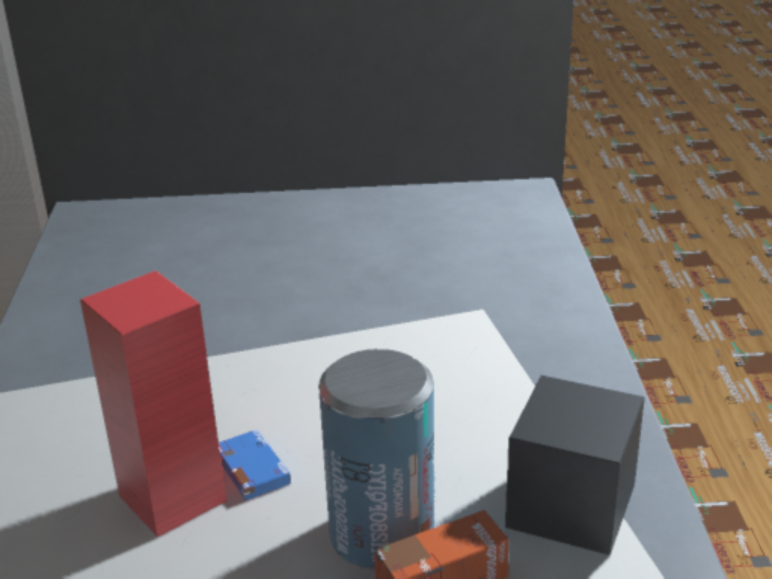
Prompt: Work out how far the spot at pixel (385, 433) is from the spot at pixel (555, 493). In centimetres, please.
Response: 12.4 cm

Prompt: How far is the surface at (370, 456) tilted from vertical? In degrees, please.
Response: 0 deg

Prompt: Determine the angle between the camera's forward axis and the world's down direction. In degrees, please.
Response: 59 deg

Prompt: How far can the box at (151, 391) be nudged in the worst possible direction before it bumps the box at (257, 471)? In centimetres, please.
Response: 1.1 cm

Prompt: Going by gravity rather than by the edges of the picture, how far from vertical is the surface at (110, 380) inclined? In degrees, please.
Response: 0 deg

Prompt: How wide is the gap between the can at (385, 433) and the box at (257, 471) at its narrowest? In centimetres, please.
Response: 4.6 cm

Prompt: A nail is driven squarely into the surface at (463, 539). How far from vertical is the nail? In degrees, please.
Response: 0 deg

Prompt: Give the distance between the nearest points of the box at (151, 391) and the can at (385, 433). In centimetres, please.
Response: 7.5 cm

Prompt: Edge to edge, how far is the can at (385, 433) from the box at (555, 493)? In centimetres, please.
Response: 4.4 cm

